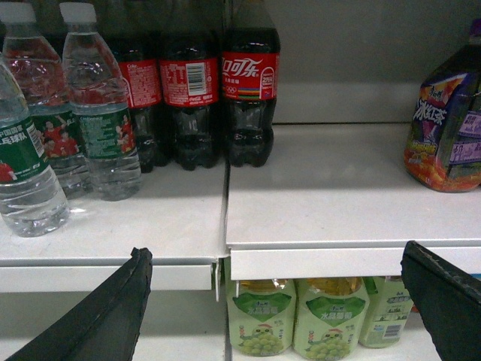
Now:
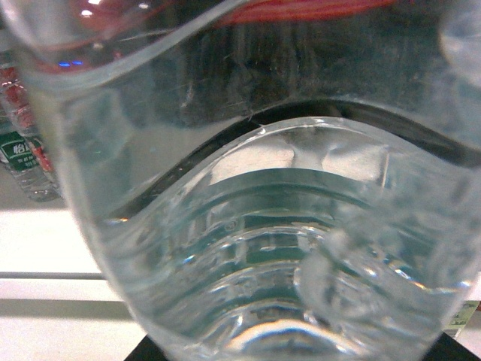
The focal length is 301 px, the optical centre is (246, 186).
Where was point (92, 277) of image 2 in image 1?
[31, 264]
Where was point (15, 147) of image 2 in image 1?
out of view
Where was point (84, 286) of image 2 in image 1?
[19, 275]
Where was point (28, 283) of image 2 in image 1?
out of view
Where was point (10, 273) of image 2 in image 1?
out of view
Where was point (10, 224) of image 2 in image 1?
out of view
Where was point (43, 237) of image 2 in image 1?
out of view
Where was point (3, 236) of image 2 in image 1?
out of view
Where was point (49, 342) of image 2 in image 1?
out of view
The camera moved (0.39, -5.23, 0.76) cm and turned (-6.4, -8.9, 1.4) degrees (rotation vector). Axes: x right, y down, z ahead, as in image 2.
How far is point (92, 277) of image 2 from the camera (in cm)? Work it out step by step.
Same point in image 1: (31, 264)
Lens distortion: small
Without the rotation = (31, 264) rotated by (6.4, 8.9, -1.4) degrees = (100, 228)
Disparity in y = 228 − 277 = -49 px
Pixels from centre = 228 − 186 = 42 px
Depth = (focal length × move down − pixels from centre × move ahead) / disparity = (301 × (-5.23) − 42 × 0.76) / (-49) = (-1574.23 − 31.92) / (-49) = -1606.15 / (-49) = 32.8 cm
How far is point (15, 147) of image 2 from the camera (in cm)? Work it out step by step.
Same point in image 1: out of view, so can't triangulate
Depth ≈ 38.1 cm
